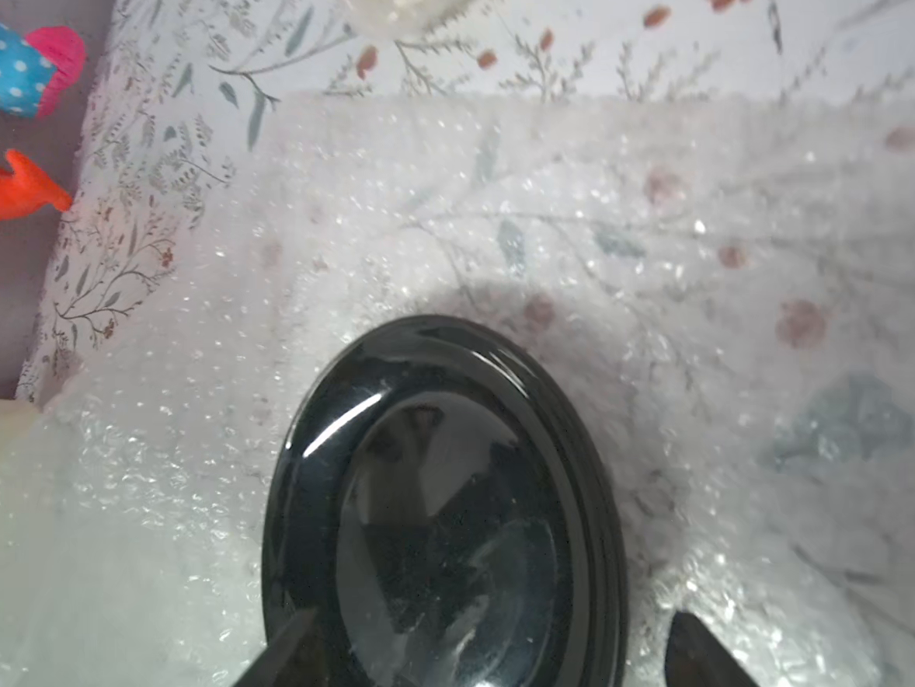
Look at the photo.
- Would a gripper starting at the right edge of the image have more or less risk of hitting the bubble wrap near (886,333) than one at the left edge?
- more
- Would rotating the camera to the left push the bubble wrap near (886,333) further from the centre of view?
- yes
